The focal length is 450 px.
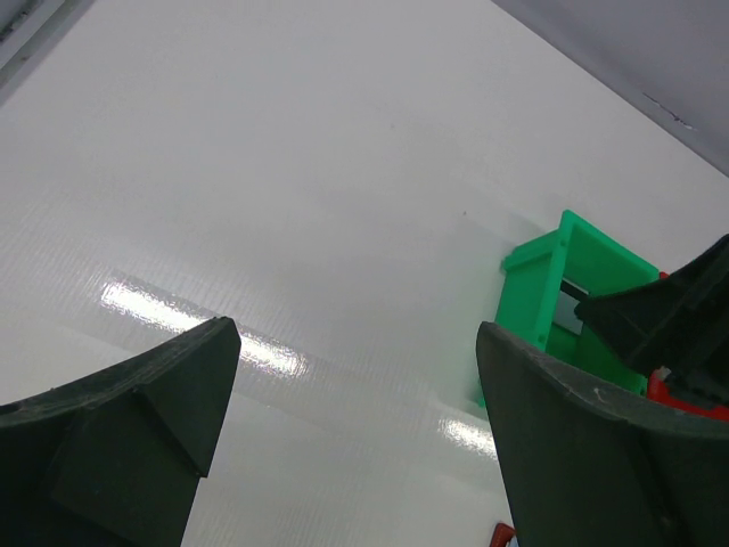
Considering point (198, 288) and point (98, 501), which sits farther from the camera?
point (198, 288)

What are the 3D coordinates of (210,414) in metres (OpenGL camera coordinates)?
(-0.045, -0.038, -0.125)

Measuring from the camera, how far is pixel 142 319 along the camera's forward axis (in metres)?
0.310

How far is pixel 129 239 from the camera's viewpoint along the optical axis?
12.55 inches

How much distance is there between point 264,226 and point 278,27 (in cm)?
19.9

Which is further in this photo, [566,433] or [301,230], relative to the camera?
[301,230]

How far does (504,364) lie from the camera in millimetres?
117

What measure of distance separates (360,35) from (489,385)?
1.382ft

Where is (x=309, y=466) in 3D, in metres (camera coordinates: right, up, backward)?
(-0.044, -0.139, -0.328)

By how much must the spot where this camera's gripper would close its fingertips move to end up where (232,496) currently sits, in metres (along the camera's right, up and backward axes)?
(-0.089, -0.134, -0.155)

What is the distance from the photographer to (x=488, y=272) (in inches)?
17.05

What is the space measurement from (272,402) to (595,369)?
0.982 feet

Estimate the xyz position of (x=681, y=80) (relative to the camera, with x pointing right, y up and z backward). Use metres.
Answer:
(0.419, 0.265, -0.591)

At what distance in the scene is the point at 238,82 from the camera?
38.3 cm

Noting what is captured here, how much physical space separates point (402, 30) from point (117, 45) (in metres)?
0.276

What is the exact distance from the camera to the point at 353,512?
1.089ft

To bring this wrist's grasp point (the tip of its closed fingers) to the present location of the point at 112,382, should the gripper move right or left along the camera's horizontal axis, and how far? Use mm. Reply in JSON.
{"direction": "left", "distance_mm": 47}

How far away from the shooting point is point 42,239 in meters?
0.298

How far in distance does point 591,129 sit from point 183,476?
1.953 ft

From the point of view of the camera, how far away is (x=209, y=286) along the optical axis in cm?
33.2

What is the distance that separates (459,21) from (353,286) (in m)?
0.350

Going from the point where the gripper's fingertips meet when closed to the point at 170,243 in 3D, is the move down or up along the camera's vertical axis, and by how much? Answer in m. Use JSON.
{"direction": "up", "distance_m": 0.042}

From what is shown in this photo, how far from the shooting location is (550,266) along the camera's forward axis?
0.364 meters

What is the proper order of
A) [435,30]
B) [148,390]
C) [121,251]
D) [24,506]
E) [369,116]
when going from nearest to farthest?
[24,506], [148,390], [121,251], [369,116], [435,30]

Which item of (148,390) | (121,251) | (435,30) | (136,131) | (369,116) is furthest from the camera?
(435,30)

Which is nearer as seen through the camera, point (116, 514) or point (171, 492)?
point (116, 514)

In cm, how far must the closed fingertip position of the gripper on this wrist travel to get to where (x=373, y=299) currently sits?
23.1
